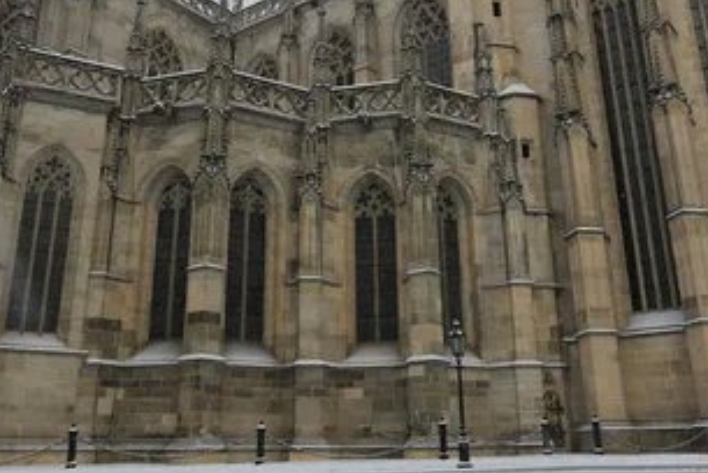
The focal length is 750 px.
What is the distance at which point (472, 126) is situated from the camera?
2024 cm

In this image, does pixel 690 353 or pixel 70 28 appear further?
pixel 70 28

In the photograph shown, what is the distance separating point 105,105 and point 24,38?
260 cm

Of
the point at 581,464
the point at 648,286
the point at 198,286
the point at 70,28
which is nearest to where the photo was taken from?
the point at 581,464

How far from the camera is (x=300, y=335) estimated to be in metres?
17.5

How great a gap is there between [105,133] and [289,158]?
449 centimetres

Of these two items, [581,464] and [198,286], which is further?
[198,286]

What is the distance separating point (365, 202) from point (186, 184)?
447cm

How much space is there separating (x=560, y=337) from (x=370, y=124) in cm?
729

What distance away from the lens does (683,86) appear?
2002 centimetres

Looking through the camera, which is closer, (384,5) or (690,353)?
(690,353)

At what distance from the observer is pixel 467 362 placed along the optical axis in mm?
18288

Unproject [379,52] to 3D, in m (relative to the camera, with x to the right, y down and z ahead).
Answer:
(0.92, -6.63, 26.50)

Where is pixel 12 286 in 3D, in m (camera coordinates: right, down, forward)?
(-7.48, 1.06, 16.82)

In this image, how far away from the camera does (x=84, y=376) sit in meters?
16.8

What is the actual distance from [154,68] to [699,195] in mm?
19240

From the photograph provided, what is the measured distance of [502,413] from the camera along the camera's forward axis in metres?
18.1

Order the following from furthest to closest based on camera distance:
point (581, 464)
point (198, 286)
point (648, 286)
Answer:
point (648, 286), point (198, 286), point (581, 464)

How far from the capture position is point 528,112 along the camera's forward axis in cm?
2145

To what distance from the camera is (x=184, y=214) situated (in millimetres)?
18368

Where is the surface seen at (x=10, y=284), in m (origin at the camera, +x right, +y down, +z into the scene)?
(-7.51, 1.01, 16.76)

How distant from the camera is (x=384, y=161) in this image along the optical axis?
19.2 m

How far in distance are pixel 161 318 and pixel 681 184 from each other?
13.1 m
